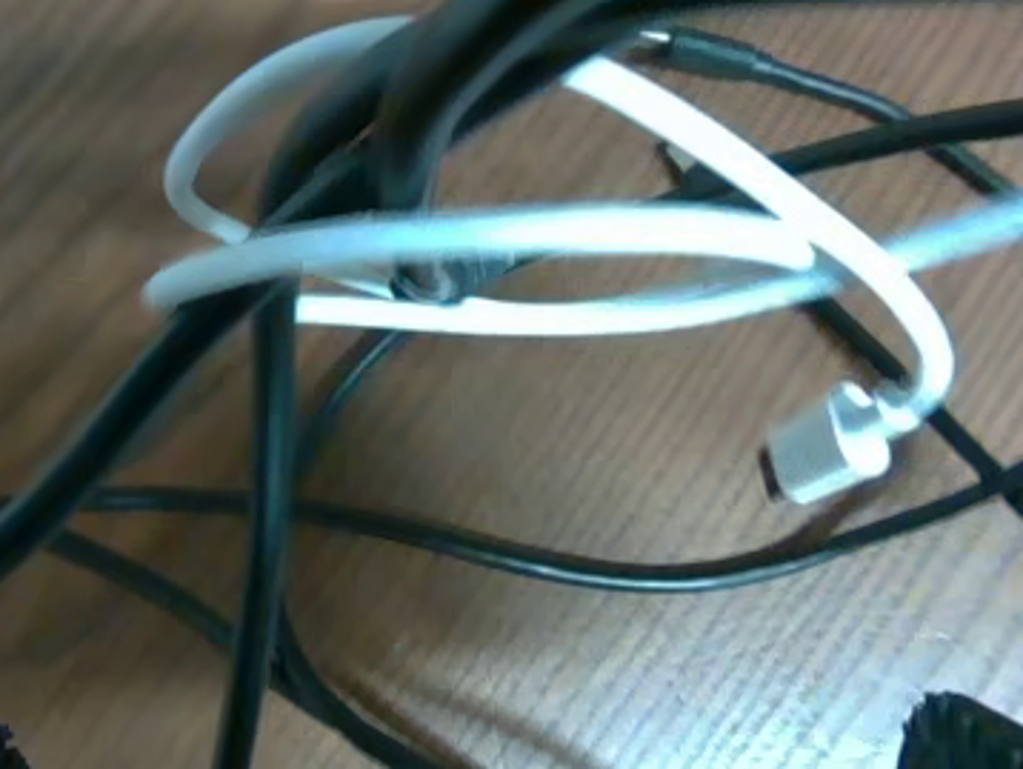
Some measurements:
[request] What's the physical length of the white plug, in millimeters? Answer in a sentence.
[reply] The maximum extent of the white plug is roughly 26 mm.
[request] How wide is the white plug, so I know how far to open the claw, in millimeters? Answer in a sentence.
[reply] The estimated width of the white plug is 18 mm.
